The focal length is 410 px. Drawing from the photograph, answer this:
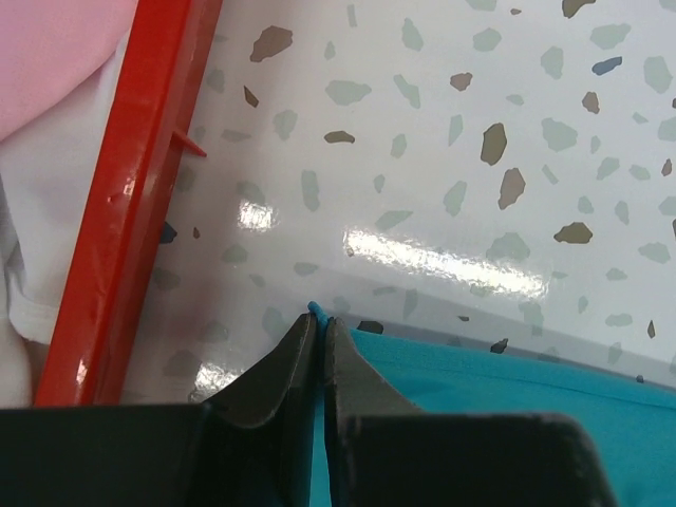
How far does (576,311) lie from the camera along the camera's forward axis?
0.204 meters

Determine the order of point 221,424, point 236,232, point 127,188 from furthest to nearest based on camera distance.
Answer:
point 236,232
point 127,188
point 221,424

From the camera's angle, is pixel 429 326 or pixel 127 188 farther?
pixel 429 326

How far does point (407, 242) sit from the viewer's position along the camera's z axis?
19.8 centimetres

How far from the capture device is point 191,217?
0.627 ft

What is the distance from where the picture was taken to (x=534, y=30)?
19.7 centimetres

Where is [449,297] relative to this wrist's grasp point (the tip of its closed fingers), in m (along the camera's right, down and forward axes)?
(0.059, -0.005, 0.052)

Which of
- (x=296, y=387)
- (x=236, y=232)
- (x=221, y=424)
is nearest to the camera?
(x=221, y=424)

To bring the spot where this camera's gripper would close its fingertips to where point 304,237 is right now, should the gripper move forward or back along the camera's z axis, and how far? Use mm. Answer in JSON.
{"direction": "forward", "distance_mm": 46}

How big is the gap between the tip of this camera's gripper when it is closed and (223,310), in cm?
6.7

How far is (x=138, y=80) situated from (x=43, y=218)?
0.197ft

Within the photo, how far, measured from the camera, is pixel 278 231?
0.636ft

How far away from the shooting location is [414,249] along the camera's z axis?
198 mm

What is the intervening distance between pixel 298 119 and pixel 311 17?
4.8 centimetres

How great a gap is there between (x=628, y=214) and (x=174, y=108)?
21.1cm

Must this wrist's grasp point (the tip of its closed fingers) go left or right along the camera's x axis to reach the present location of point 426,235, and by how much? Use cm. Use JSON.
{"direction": "right", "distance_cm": 4.7}

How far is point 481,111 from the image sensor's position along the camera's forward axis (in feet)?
0.648

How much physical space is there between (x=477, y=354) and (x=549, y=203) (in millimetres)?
82

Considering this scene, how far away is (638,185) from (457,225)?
0.095 metres

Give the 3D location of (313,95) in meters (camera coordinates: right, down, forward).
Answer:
(-0.015, -0.076, 0.192)

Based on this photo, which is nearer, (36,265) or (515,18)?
(36,265)

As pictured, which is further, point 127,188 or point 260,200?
point 260,200

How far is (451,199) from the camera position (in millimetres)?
198

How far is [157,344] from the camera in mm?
192

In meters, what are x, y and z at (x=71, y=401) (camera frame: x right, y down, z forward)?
(-0.076, 0.040, 0.114)

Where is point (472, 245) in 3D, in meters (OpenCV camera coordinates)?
(0.062, -0.006, 0.200)

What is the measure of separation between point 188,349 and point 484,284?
14.5cm
